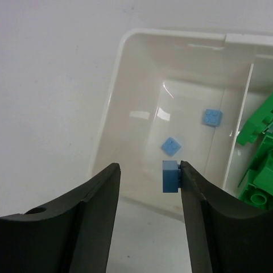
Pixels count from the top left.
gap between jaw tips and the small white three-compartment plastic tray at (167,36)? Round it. About 4 inches.
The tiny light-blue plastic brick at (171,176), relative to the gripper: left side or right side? Confirmed: right.
